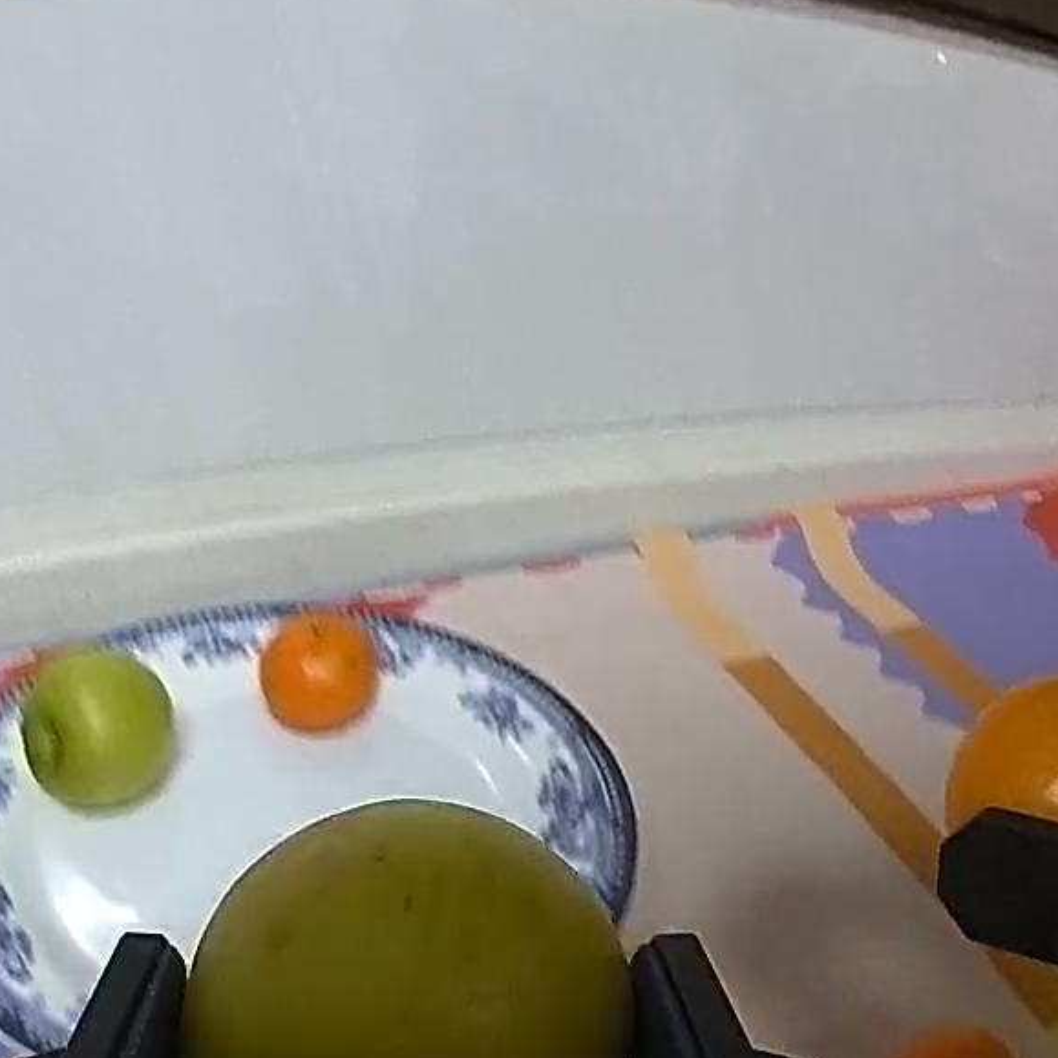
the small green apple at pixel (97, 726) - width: 4.9 cm
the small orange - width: 4.2 cm
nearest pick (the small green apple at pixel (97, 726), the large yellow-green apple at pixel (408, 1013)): The large yellow-green apple
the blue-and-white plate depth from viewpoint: 34.9 cm
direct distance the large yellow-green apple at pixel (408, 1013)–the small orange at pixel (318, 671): 27.4 cm
